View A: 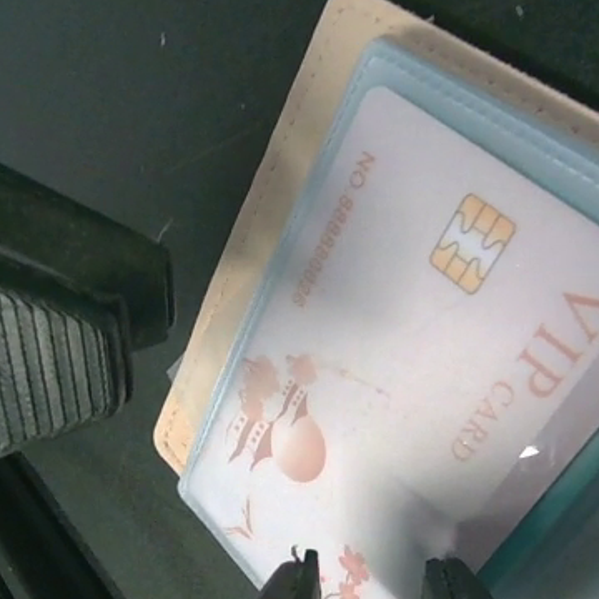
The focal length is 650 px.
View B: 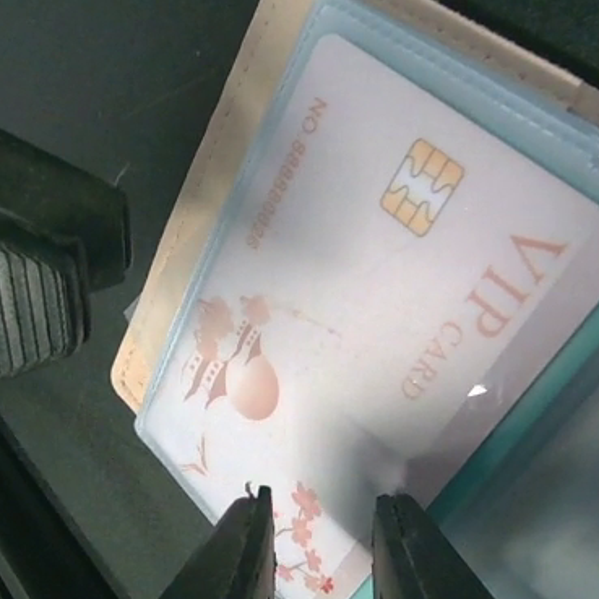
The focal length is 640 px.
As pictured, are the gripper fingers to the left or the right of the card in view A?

left

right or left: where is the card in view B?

right

